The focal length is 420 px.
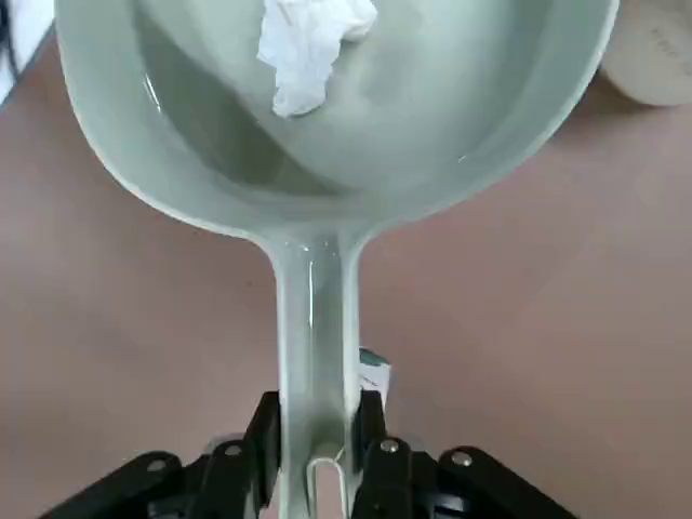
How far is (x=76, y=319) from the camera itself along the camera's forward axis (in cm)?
44.1

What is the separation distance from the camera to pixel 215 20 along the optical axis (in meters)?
0.20

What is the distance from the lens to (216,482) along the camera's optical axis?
93 mm

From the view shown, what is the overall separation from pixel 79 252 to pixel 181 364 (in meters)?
0.16

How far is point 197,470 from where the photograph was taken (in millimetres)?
106

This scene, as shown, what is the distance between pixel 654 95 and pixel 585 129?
0.06 m

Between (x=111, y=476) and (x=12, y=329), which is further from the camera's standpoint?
(x=12, y=329)

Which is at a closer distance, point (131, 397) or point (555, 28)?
point (555, 28)

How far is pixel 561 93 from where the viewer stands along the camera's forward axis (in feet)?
0.50

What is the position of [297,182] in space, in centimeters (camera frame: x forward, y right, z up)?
(20.7, -2.4, 3.9)

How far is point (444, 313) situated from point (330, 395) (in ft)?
0.95

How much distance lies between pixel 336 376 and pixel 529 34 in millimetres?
163

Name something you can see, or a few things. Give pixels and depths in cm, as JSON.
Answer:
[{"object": "crumpled white paper", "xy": [307, 42], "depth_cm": 20.1}]

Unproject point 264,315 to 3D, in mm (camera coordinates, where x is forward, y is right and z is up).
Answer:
(428, -85, -55)

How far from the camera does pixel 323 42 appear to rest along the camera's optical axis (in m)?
0.20

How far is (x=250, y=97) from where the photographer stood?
0.21m

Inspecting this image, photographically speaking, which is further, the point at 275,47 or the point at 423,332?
the point at 423,332

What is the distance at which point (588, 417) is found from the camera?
16.55 inches
